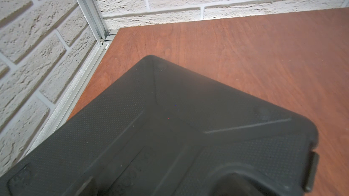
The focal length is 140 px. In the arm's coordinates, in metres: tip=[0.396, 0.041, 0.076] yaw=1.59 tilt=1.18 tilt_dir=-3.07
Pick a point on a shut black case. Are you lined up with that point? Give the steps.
Shut black case: at (183, 113)
Spot straight below the gripper: (164, 181)
Gap right in the image ≈ 0.017 m
Gap up in the image ≈ 0.052 m
Image right, in the arm's axes = (cos(yaw), sin(yaw)) = (cos(1.59), sin(1.59)) = (-0.019, 1.000)
Image up, in the arm's axes = (-sin(yaw), cos(yaw)) = (-1.000, -0.019)
Move = gap right · image right + gap up · image up = 0.017 · (-0.019, 1.000) + 0.052 · (-1.000, -0.019) = (-0.052, 0.016) m
Goal = tip + move = (0.396, 0.041) + (-0.052, 0.016) = (0.344, 0.057) m
Length of the move = √((-0.052)² + 0.016²) = 0.054 m
Lined up (within 0.02 m)? 0.054 ≥ 0.02, so no
